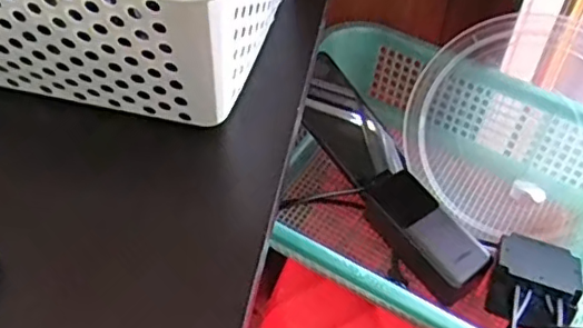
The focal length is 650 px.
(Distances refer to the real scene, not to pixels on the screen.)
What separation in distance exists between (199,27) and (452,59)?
44.0 centimetres

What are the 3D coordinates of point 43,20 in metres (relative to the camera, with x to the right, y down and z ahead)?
(-0.129, -0.075, 0.343)

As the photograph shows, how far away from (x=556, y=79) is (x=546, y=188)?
0.398 ft

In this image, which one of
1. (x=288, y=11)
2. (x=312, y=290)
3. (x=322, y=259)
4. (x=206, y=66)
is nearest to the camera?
(x=206, y=66)

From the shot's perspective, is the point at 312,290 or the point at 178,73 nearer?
the point at 178,73

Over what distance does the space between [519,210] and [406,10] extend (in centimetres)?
26.9

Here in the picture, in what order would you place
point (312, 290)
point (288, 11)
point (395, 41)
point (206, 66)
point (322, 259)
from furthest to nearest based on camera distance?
point (395, 41) → point (312, 290) → point (322, 259) → point (288, 11) → point (206, 66)

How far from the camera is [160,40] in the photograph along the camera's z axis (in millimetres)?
335

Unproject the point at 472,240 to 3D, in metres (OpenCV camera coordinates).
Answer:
(0.172, 0.073, 0.617)

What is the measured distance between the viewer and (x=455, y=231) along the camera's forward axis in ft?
2.037

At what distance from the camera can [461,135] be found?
75.2 cm

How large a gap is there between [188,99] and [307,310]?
0.323m

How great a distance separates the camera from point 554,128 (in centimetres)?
68.6

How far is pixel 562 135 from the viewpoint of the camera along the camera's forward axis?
27.00 inches

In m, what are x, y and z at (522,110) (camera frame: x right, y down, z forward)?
(0.250, -0.058, 0.697)

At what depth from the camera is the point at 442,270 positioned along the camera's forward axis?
608mm

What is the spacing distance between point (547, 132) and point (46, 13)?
0.538 m

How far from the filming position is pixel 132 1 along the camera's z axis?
31.6 centimetres

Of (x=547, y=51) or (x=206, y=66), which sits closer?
(x=206, y=66)

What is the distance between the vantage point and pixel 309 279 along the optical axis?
64.2 cm

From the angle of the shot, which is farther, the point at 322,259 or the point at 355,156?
the point at 355,156

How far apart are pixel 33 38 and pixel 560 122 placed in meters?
0.529

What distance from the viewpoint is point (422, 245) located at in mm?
615
